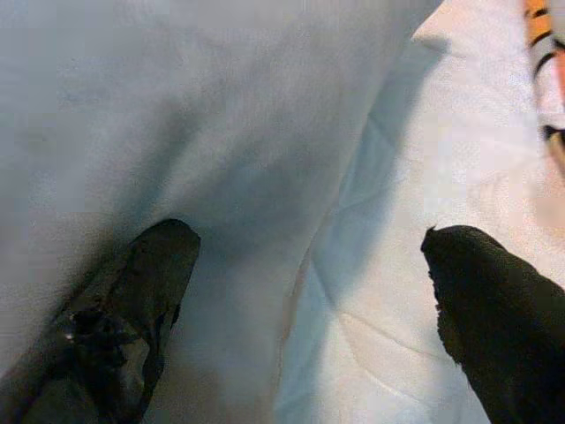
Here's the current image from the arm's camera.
camera range to the spot at pixel [516, 222] (millimetres)	207
depth of the spot at pixel [535, 74] (millimetres)	265
line length the spot at pixel [44, 245] to the spot at pixel [97, 91] (millimetres)	34
the spot at pixel [516, 222]–the spot at pixel [267, 95] distance (millimetres)	181
the spot at pixel [44, 245] depth (millimetres)	74
the spot at pixel [267, 95] vs the spot at pixel [165, 19] farther	spot at pixel [267, 95]
